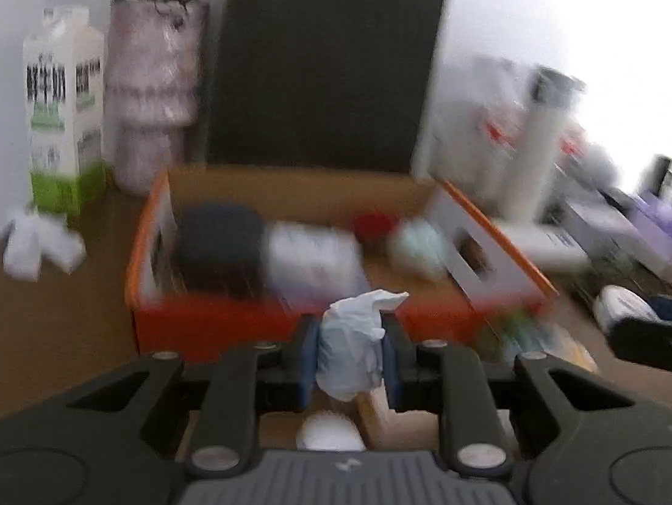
Question: Determine whether the pale green ball is narrower than 10 cm. Answer yes or no.
Answer: yes

Question: Which of the crumpled white tissue and the milk carton is at the front, depth-wise?
Answer: the crumpled white tissue

Question: how far is it the orange cardboard box at (232, 323) to the dark pouch at (217, 250)
I need it in cm.
Answer: approx. 10.2 cm

Question: Tell me how far into the scene the black paper bag sits, measured from the camera. I need it in cm.
Answer: approx. 50.0 cm

